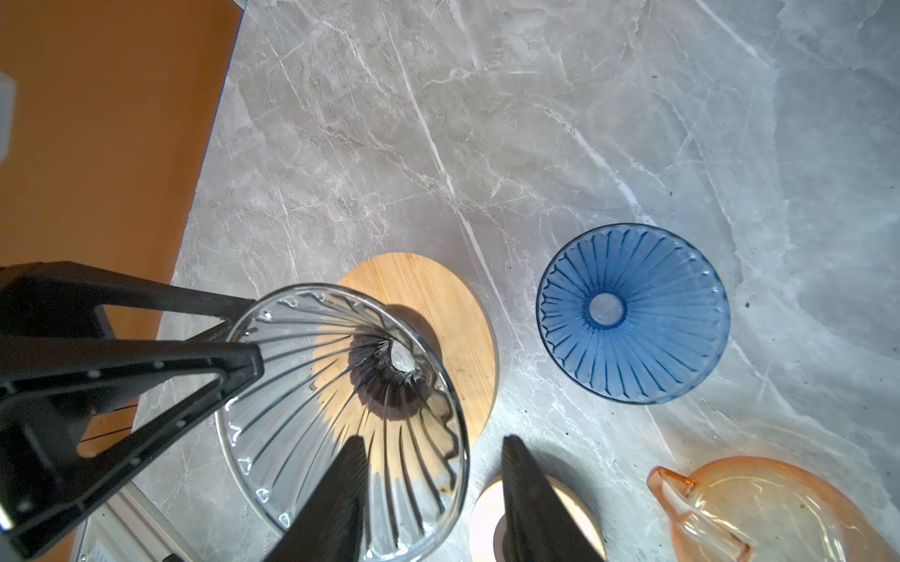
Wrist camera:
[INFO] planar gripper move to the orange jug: 21.1 cm right, 14.0 cm down.
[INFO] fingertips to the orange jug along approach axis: 5.8 cm.
